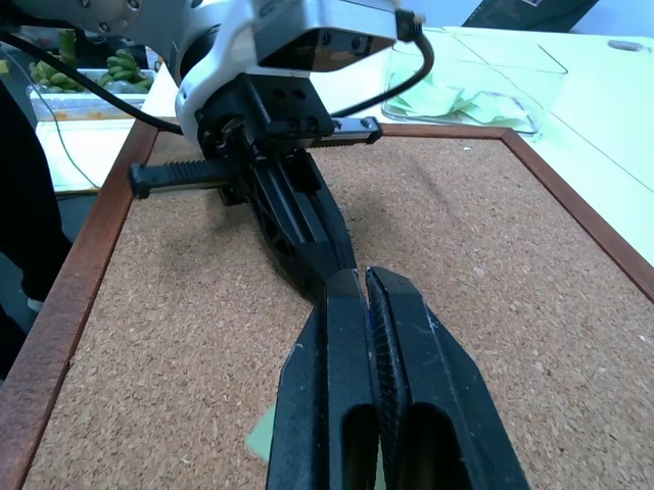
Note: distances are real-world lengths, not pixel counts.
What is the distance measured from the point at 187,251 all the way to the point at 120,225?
0.04 metres

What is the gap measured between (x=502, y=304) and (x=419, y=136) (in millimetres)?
167

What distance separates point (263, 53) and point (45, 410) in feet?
0.48

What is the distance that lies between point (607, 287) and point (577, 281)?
1.5 centimetres

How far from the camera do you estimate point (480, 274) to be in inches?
7.93

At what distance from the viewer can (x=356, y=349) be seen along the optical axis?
6.7 cm

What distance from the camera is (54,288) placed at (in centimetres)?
16.7

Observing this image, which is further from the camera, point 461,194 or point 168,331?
point 461,194

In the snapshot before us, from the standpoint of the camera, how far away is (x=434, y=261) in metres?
0.20

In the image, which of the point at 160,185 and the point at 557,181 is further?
the point at 557,181

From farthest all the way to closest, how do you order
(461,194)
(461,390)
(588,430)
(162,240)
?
(461,194) > (162,240) > (588,430) > (461,390)

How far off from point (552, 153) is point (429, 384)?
355 millimetres

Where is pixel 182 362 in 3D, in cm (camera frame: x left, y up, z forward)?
(5.2, -4.4, 15.0)

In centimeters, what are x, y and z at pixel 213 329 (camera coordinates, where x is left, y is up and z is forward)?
(4.3, -3.4, 16.2)

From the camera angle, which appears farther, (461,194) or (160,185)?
(461,194)

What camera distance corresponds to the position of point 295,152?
0.593 feet

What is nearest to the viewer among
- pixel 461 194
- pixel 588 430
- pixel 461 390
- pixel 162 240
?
pixel 461 390

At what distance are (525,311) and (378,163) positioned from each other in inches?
5.35

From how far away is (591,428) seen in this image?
0.479ft

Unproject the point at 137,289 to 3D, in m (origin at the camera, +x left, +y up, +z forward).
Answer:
(0.080, -0.019, 0.174)

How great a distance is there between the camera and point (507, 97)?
0.37 metres

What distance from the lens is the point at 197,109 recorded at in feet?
0.59

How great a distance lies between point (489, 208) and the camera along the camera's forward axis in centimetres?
24.6
